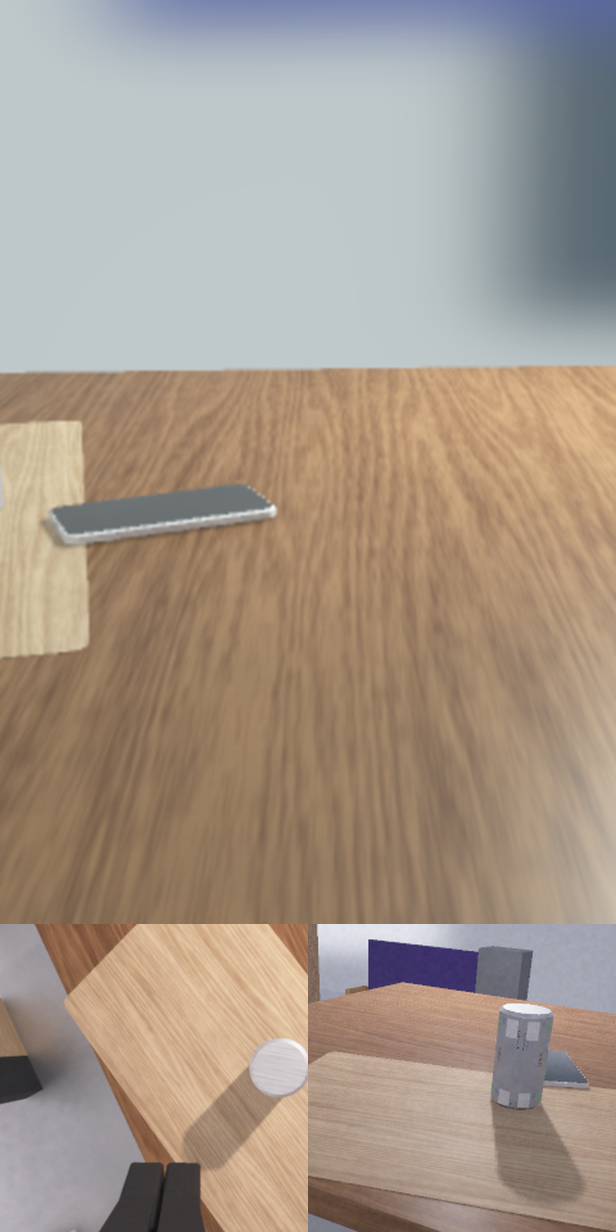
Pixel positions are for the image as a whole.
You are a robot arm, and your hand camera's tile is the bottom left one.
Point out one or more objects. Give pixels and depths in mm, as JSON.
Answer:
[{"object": "can", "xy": [280, 1067], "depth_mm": 351}]

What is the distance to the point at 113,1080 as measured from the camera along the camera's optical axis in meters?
0.580

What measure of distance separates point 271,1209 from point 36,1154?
1.663 meters

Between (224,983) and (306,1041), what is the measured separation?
14.6 cm

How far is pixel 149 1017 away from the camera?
1.770ft

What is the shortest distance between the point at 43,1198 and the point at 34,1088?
2.071 ft

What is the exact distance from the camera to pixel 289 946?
44.4 centimetres

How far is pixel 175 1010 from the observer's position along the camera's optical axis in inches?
20.51

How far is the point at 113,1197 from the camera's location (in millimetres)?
1750

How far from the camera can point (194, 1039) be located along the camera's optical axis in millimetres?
513

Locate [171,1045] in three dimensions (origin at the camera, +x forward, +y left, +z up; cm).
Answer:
(52.9, -2.9, 5.1)

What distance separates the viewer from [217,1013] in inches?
19.46

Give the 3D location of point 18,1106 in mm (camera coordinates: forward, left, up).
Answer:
(1929, 726, -159)

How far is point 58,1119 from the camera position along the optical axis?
1834 millimetres
